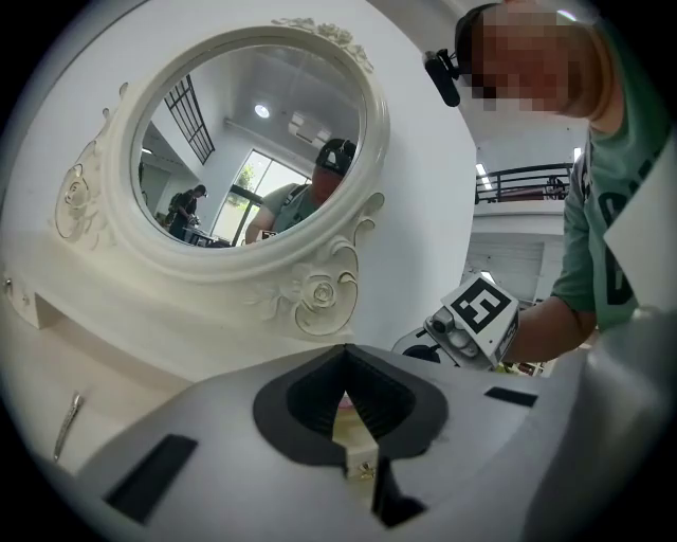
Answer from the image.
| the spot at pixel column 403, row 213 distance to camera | 37.9 cm |
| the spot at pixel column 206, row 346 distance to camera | 19.2 cm |
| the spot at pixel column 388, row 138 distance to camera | 31.3 cm |
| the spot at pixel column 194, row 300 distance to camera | 19.0 cm |
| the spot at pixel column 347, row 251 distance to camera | 28.6 cm |
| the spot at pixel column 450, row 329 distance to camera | 15.7 cm |
